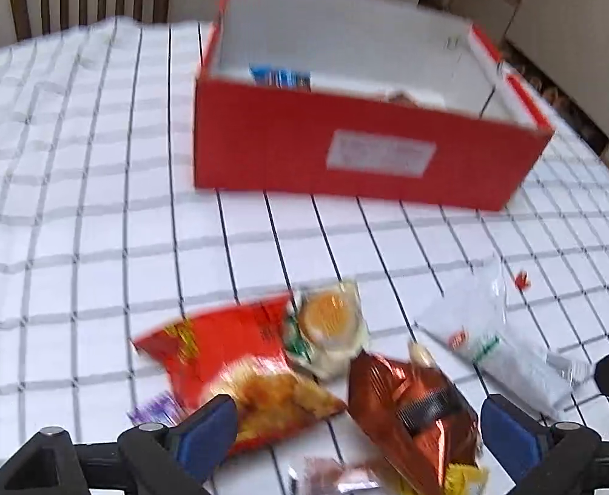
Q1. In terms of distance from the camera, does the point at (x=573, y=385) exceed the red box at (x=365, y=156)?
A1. No

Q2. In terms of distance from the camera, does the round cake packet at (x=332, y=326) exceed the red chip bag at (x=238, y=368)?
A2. Yes

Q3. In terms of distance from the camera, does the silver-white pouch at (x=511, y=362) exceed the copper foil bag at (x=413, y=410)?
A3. Yes

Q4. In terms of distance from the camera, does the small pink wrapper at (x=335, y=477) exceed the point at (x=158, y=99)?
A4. No

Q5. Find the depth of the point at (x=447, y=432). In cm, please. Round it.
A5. Around 20 cm.

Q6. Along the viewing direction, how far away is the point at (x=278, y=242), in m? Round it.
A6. It's 0.34 m away.

